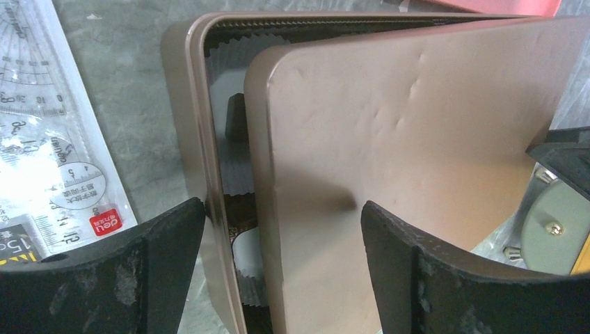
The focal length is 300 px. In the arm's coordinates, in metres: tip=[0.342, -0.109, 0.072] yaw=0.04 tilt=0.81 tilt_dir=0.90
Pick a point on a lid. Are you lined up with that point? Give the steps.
Lid: at (417, 140)
Going straight down, the gripper lands at: (281, 204)
Error right in the image ≈ 0.078 m
Error up in the image ≈ 0.027 m
Image right, in the arm's axes = (cos(yaw), sin(yaw)) = (cos(0.04), sin(0.04)) = (0.999, 0.040)
Image up, in the arm's axes = (-sin(yaw), cos(yaw)) = (-0.040, 0.999)
Move = error right × image right + error up × image up = 0.078 × (0.999, 0.040) + 0.027 × (-0.040, 0.999) = (0.077, 0.030) m
Goal = tip + move = (0.342, -0.109) + (0.077, 0.030) = (0.419, -0.079) m
Distance to move = √(0.077² + 0.030²) = 0.083 m
Lined up (within 0.02 m)? 0.083 ≥ 0.02, so no
